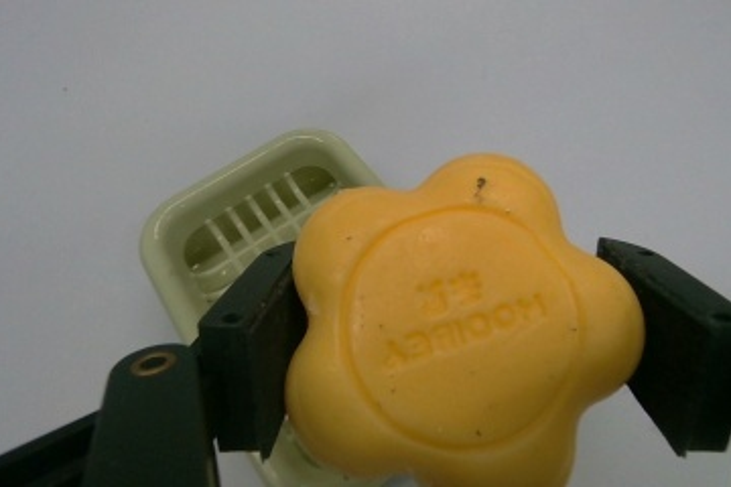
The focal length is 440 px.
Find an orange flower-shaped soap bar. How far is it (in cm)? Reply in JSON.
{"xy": [474, 337], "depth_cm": 6.6}
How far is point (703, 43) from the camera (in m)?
0.24
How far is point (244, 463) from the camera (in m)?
0.15
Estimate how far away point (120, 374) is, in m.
0.06
